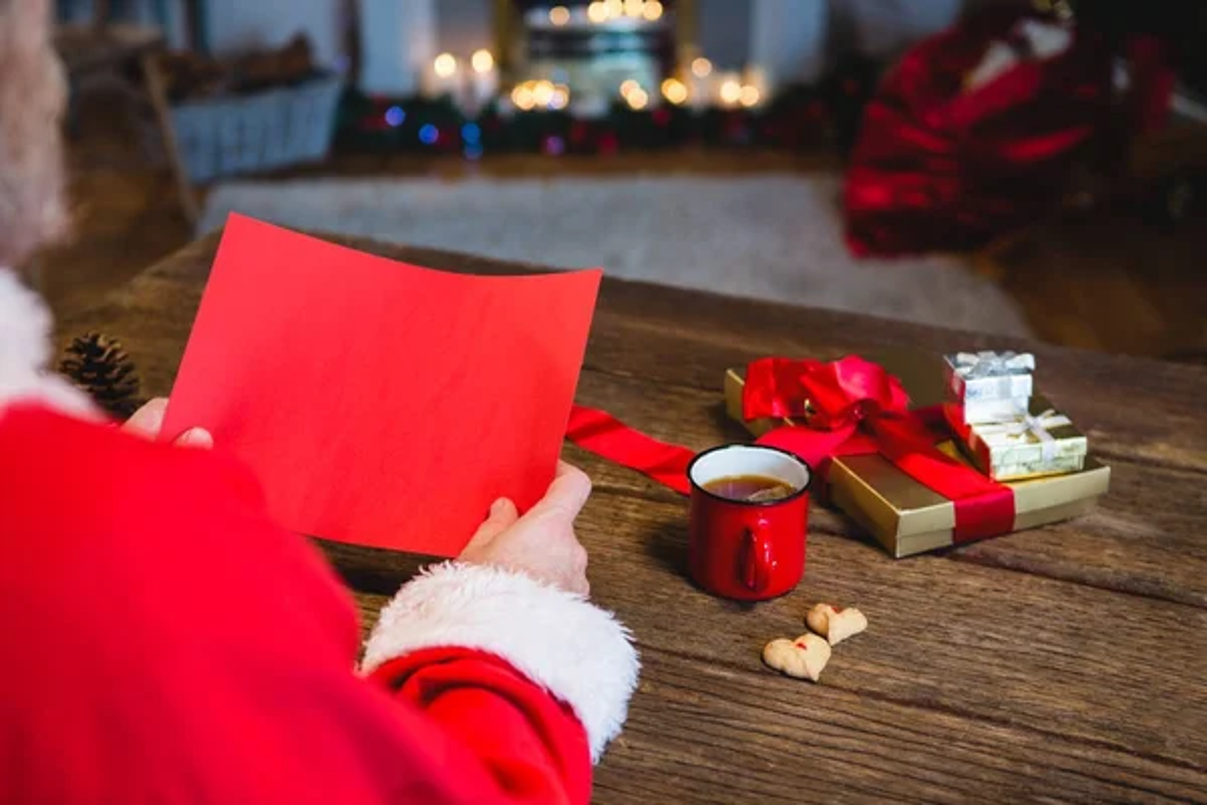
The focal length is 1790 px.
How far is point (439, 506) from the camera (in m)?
1.064
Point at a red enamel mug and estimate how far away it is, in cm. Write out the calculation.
Location: (747, 526)
Endpoints: (747, 600), (749, 445)
Span in pixels = √((749 − 747)² + (600 − 445)²) = 155 px
True span ≈ 9.0 cm
Depth = focal length × true span ÷ span in pixels = 1790 × 9.0 ÷ 155 = 103.9 cm
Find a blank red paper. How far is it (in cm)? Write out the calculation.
Location: (381, 385)
Endpoints: (188, 357), (566, 413)
Span in pixels = √((566 − 188)² + (413 − 357)²) = 382 px
True span ≈ 23.1 cm
Depth = focal length × true span ÷ span in pixels = 1790 × 23.1 ÷ 382 = 108.2 cm
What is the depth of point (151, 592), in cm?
69.9
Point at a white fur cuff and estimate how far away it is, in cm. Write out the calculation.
Location: (518, 636)
Endpoints: (397, 594), (636, 679)
Span in pixels = √((636 − 397)² + (679 − 594)²) = 254 px
True span ≈ 13.2 cm
Depth = focal length × true span ÷ span in pixels = 1790 × 13.2 ÷ 254 = 93.0 cm
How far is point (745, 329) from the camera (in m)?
1.437
